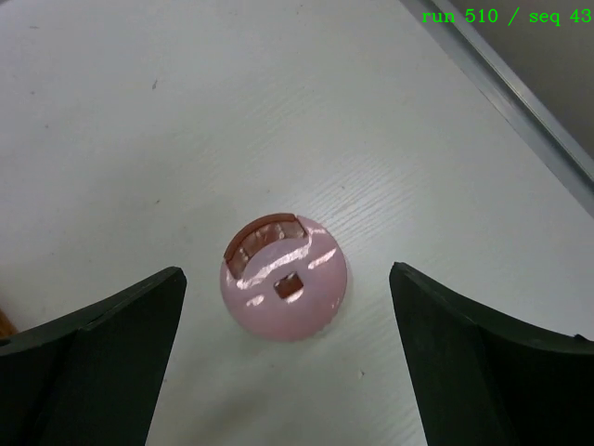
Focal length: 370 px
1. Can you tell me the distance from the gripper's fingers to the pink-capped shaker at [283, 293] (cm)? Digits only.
2.1
